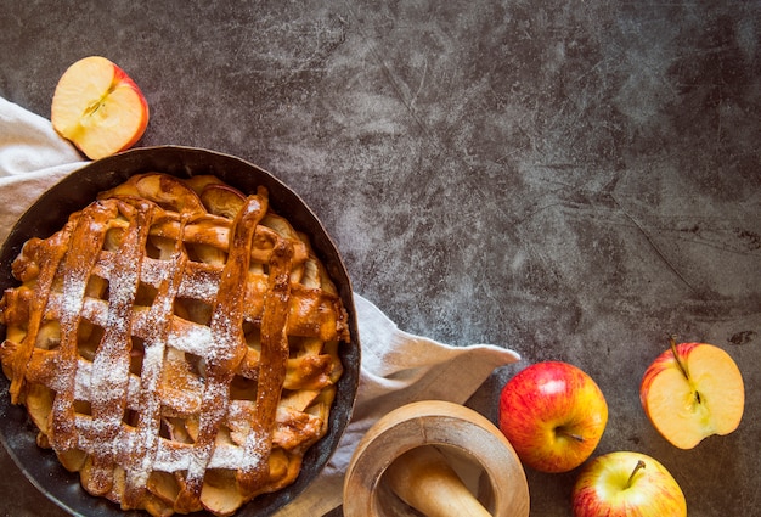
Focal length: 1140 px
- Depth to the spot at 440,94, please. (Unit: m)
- Roughly 0.797 metres from the viewpoint.
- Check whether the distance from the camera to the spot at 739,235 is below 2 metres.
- yes
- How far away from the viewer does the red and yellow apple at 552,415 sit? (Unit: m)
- The red and yellow apple at 552,415 sits about 0.738 metres away.
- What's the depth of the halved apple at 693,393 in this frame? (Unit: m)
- The halved apple at 693,393 sits about 0.769 metres away.
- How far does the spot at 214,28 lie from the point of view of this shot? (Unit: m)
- I'd estimate 0.796 metres.
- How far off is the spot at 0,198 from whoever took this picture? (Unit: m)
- The depth is 0.755 metres.
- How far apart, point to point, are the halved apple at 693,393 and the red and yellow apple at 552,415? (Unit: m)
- Looks like 0.105 metres.
